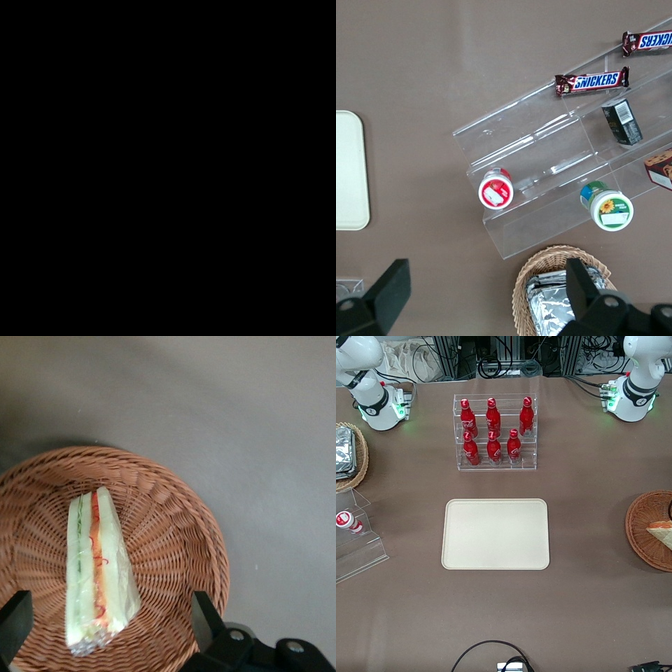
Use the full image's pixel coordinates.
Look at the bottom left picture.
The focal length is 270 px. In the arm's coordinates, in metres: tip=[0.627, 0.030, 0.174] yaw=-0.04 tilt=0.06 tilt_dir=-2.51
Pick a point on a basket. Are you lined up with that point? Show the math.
Basket: pixel (189, 546)
Where the gripper would land: (129, 526)
Offset right in the picture ≈ 0.069 m
Offset up in the picture ≈ -0.025 m
Picture right, in the arm's axes = (cos(yaw), sin(yaw)) = (cos(-0.04), sin(-0.04)) = (0.999, -0.040)
Picture up, in the arm's axes = (-sin(yaw), cos(yaw)) = (0.040, 0.999)
Move = offset right · picture right + offset up · picture up = 0.069 · (0.999, -0.040) + (-0.025) · (0.040, 0.999) = (0.068, -0.028) m
New position = tip + move = (0.627, 0.030) + (0.068, -0.028) = (0.695, 0.002) m
Distance to move = √(0.068² + (-0.028)²) = 0.074 m
Lined up (within 0.02 m)? 0.074 ≥ 0.02, so no
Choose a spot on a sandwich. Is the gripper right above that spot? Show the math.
Sandwich: pixel (96, 570)
Where the gripper would land: (129, 526)
Offset right in the picture ≈ -0.026 m
Offset up in the picture ≈ -0.020 m
Picture right, in the arm's axes = (cos(yaw), sin(yaw)) = (cos(-0.04), sin(-0.04)) = (0.999, -0.040)
Picture up, in the arm's axes = (-sin(yaw), cos(yaw)) = (0.040, 0.999)
Move = offset right · picture right + offset up · picture up = -0.026 · (0.999, -0.040) + (-0.020) · (0.040, 0.999) = (-0.027, -0.019) m
New position = tip + move = (0.627, 0.030) + (-0.027, -0.019) = (0.600, 0.011) m
Distance to move = √((-0.027)² + (-0.019)²) = 0.033 m
Lined up (within 0.02 m)? 0.033 ≥ 0.02, so no
